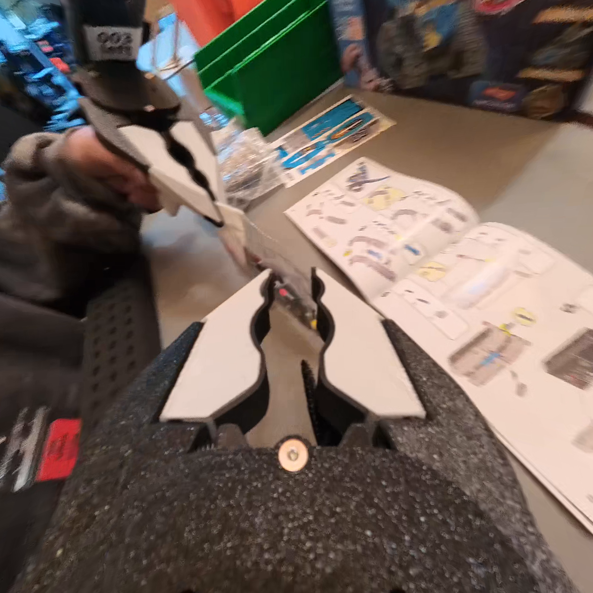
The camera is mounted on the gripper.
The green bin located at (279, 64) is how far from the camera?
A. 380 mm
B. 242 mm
A
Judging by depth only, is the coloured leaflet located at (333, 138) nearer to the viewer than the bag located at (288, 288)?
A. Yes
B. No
B
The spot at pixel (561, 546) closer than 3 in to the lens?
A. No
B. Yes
A
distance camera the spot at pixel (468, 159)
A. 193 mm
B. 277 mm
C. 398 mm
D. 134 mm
B
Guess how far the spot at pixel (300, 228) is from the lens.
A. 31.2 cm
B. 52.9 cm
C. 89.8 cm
A
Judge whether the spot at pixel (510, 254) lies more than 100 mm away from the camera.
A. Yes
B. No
A
